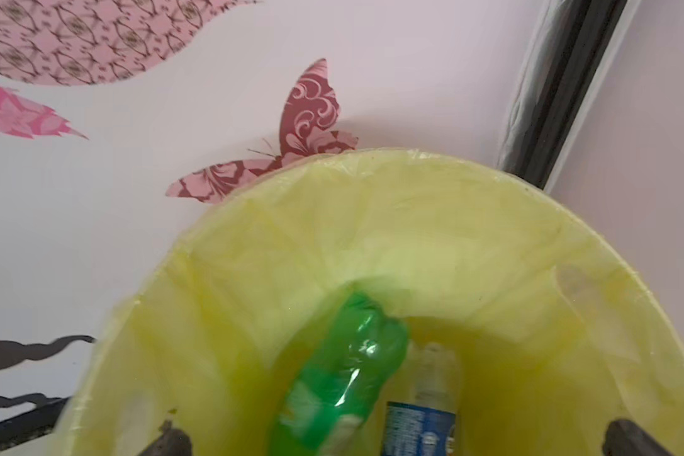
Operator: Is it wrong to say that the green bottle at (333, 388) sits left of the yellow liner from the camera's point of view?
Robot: no
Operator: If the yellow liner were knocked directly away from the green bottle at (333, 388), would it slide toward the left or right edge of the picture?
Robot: right
